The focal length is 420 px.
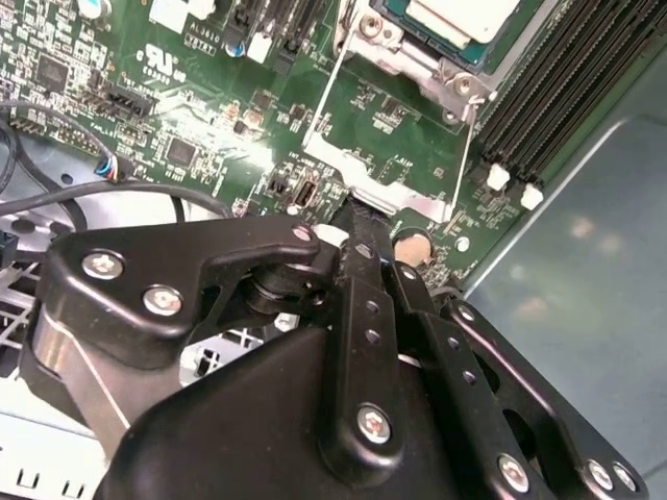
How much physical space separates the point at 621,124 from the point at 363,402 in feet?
0.606

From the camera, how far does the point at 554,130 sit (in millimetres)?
188

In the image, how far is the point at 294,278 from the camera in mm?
110

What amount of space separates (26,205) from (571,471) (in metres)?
0.214

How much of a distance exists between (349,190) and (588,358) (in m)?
0.117

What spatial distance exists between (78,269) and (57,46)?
0.487ft

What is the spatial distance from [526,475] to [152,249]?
3.02 inches

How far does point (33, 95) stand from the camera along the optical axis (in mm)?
175

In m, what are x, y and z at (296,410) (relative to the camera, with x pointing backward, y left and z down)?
(-0.066, 0.006, 0.026)

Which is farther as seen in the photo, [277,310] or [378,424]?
[277,310]

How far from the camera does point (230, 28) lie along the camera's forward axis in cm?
14.8

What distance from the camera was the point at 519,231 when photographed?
0.210 m

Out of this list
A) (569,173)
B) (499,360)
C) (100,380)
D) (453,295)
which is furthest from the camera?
(453,295)

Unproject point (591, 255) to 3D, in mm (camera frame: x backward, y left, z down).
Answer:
(-167, -106, 3)

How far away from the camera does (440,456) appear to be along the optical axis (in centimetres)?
7.1

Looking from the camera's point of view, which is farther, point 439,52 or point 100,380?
point 439,52

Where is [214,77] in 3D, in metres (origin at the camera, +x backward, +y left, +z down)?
(-0.173, 0.049, -0.072)

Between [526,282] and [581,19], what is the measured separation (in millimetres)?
112

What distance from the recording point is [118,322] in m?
0.063

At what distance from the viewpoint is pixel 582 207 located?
0.181m

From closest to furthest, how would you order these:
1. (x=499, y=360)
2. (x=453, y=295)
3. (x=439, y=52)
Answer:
1. (x=499, y=360)
2. (x=439, y=52)
3. (x=453, y=295)

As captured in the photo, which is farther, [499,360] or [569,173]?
[569,173]

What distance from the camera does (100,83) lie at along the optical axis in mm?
173
